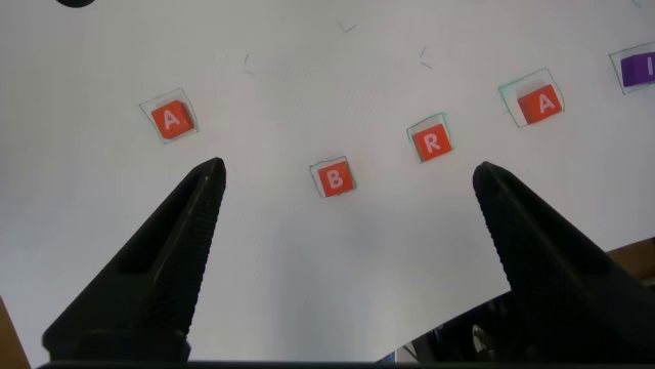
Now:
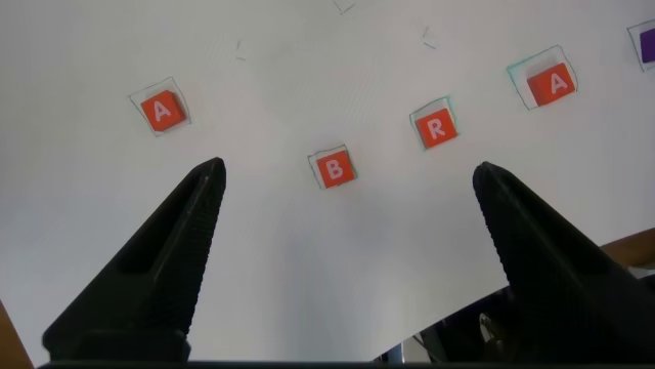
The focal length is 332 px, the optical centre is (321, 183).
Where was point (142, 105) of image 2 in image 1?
[153, 113]
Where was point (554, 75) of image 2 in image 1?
[542, 95]
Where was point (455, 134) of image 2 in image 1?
[450, 149]
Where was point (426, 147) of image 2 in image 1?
[422, 160]
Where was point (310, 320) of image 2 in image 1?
[307, 325]
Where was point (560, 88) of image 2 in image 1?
[548, 108]
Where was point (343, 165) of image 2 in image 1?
[343, 175]
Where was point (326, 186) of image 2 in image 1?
[327, 195]
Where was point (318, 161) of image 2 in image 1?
[319, 171]
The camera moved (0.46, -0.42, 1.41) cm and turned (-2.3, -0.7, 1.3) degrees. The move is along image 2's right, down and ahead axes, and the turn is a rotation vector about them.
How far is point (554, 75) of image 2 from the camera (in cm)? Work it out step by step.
In image 1: (542, 95)
Lens distortion: small
Corrected for the turn = (542, 95) rotated by (2.3, 0.7, -1.3) degrees = (548, 75)
Disparity in x = 548 - 554 = -6 px, too small to triangulate
Depth by eye ≈ 31.0 cm
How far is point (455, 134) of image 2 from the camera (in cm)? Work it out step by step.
In image 1: (450, 149)
Lens distortion: small
Corrected for the turn = (450, 149) rotated by (2.3, 0.7, -1.3) degrees = (454, 132)
Disparity in y = 132 - 134 = -2 px, too small to triangulate
Depth by eye ≈ 32.6 cm
